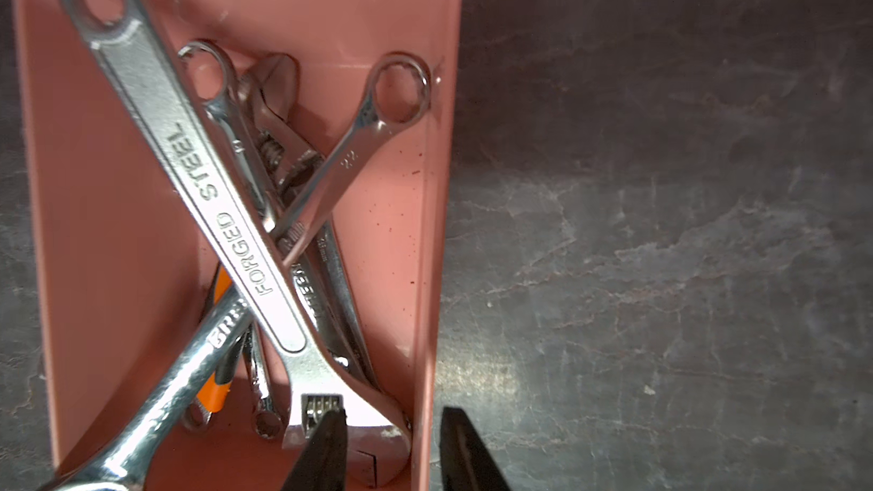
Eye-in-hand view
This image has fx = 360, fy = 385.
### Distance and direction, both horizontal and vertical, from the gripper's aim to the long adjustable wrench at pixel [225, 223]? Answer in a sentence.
Move the gripper 6.8 cm to the left and 2.4 cm up.

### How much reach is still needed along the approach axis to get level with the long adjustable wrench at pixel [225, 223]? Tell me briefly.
7.0 cm in the pointing direction.

